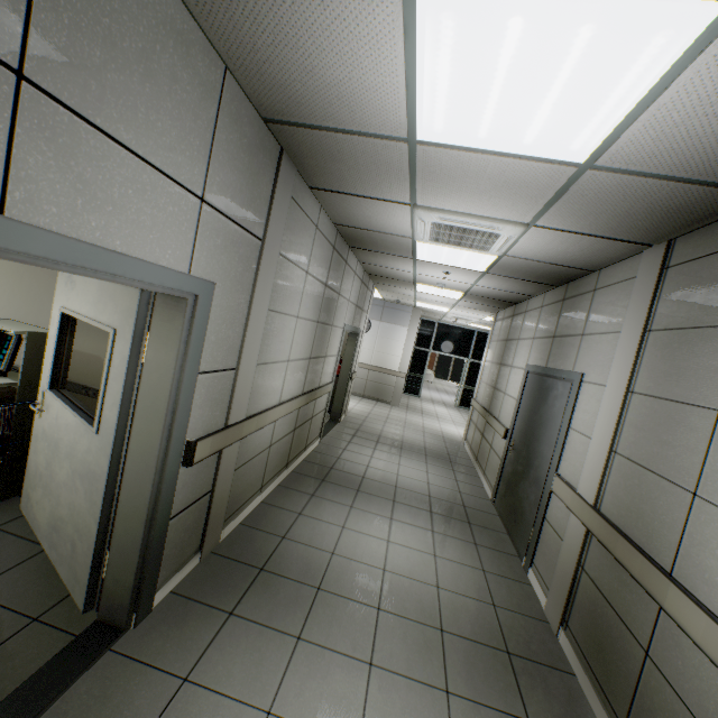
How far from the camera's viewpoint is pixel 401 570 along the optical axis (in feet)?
11.1

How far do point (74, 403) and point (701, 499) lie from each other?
4.01 meters

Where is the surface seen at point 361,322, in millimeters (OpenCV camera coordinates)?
(64, -828, 8148)

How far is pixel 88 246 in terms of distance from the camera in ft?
4.44

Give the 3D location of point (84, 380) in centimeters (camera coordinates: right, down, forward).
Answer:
(-270, 22, 353)

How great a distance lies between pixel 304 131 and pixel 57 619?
3402 millimetres

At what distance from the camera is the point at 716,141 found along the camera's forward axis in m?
1.63

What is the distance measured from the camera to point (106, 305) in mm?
2320

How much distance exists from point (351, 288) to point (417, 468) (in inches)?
132

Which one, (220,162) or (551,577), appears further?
(551,577)

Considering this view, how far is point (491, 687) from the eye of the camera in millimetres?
2377

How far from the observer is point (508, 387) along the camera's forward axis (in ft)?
20.2

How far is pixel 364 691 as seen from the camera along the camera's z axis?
2.15 metres

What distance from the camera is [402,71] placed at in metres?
1.64

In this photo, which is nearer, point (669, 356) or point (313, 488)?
point (669, 356)

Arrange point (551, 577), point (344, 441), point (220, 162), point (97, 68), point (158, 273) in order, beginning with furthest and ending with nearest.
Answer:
point (344, 441) > point (551, 577) > point (220, 162) > point (158, 273) > point (97, 68)

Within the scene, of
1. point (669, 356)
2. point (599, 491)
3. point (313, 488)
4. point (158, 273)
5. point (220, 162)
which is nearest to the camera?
point (158, 273)

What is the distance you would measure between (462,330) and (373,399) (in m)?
5.28

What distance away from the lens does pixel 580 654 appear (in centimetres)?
266

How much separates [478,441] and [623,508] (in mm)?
4922

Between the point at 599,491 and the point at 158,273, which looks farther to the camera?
the point at 599,491

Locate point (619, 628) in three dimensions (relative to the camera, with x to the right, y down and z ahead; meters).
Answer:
(1.70, 1.75, 2.33)

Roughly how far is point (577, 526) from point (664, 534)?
955 mm
